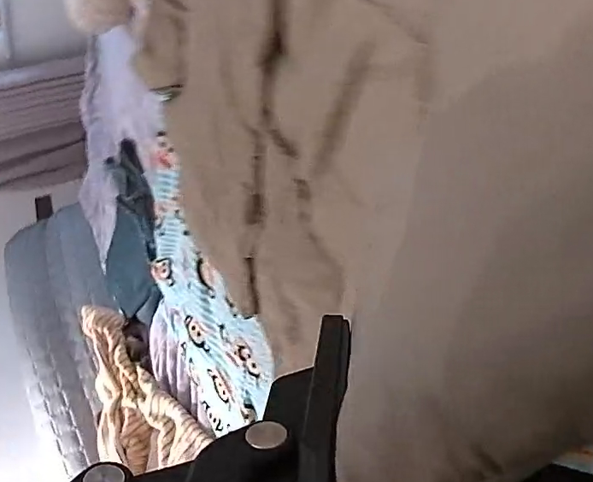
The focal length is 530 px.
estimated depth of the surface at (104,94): 1.47 metres
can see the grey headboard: yes
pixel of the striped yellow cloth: (135,402)
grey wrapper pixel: grey wrapper not visible
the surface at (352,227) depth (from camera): 0.26 metres
